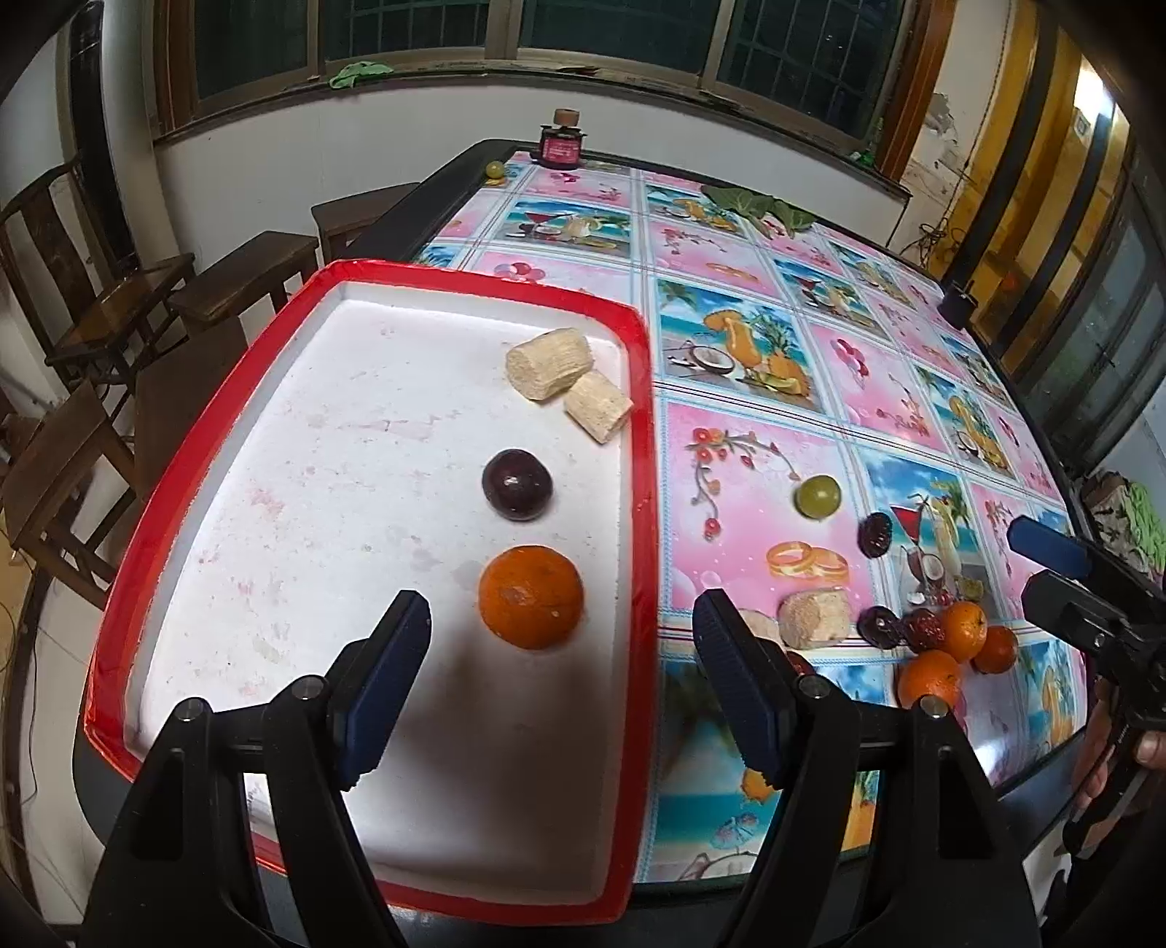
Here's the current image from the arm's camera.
A string stretched from the orange seen at x=528, y=591 to the green fruit seen at x=820, y=495 would measure 0.165m.
The width of the orange seen at x=528, y=591 is 0.035m.
In this image, the depth of the green fruit seen at x=820, y=495 is roughly 0.209m.
